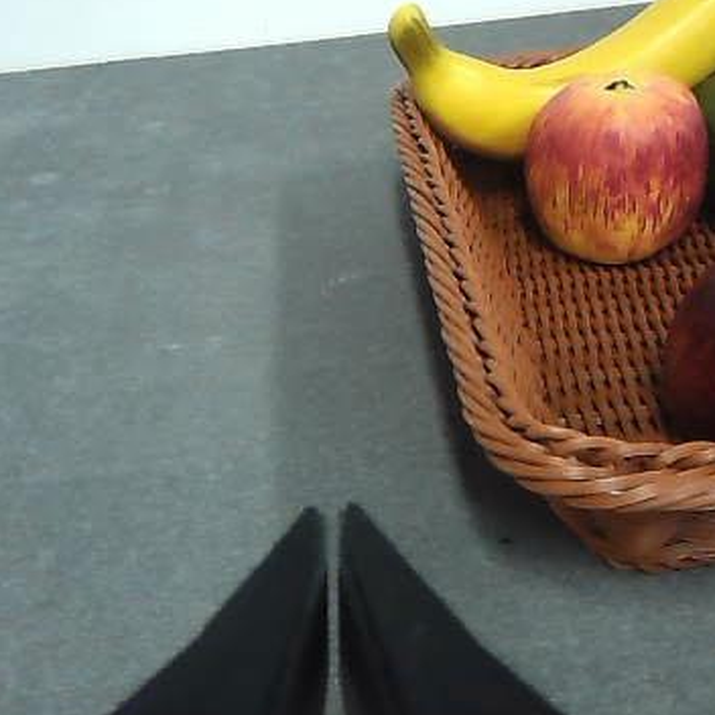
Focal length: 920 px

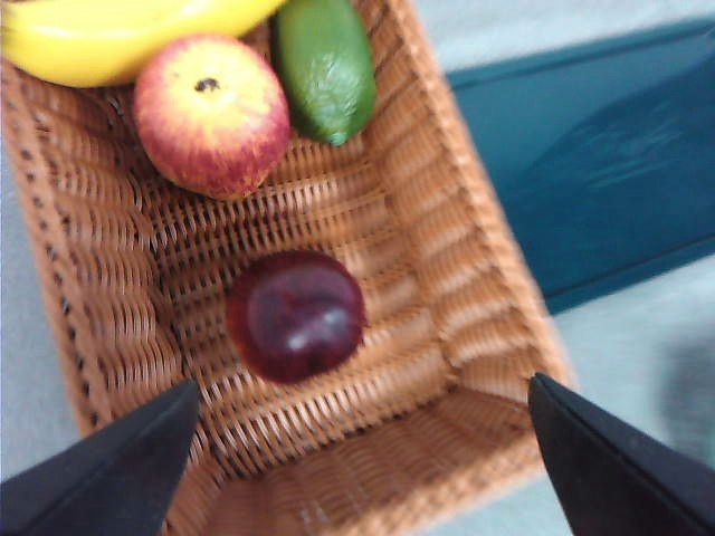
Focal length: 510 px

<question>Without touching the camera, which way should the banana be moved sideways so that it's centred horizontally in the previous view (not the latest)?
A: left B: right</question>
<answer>A</answer>
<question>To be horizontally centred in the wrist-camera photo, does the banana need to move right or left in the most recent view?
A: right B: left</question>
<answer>A</answer>
